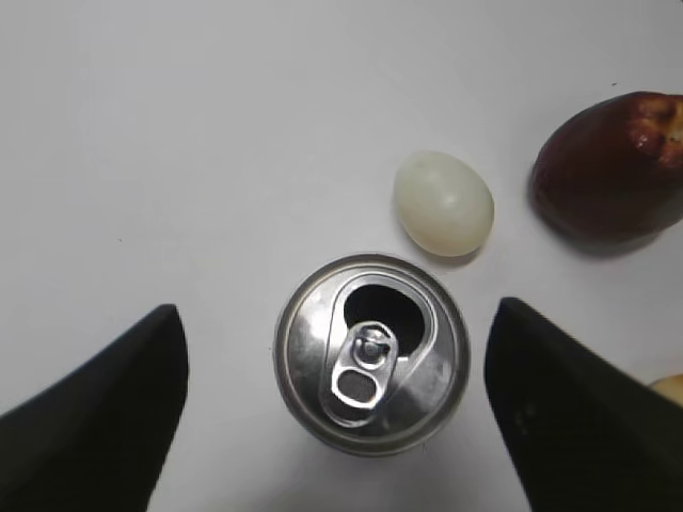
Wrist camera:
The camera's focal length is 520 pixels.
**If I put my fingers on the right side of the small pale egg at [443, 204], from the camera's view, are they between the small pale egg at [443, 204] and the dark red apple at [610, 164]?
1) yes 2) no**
1)

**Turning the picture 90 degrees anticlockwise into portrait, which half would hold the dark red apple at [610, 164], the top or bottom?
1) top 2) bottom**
1)

